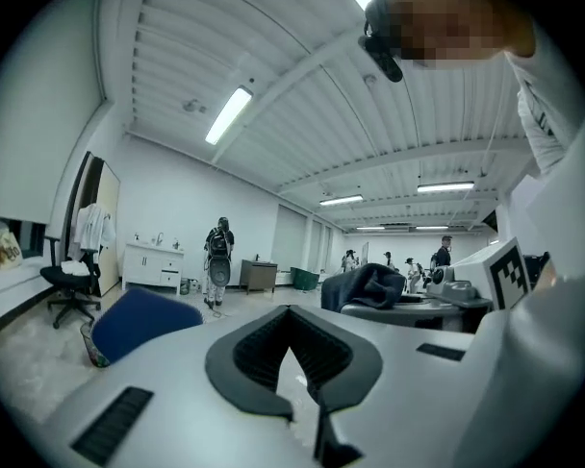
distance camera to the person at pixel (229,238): 240 cm.
